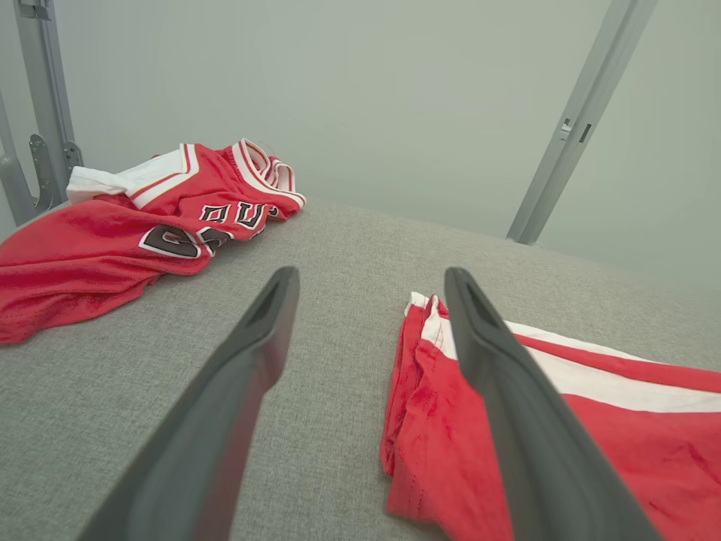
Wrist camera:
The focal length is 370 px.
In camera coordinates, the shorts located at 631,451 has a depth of 20.4cm.
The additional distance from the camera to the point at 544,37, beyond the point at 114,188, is 29.7cm.
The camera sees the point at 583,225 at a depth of 77.2cm.
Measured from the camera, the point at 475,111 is 66.1cm away.
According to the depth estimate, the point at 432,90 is 64.9cm from the camera.
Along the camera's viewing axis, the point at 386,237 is 40.4cm out.
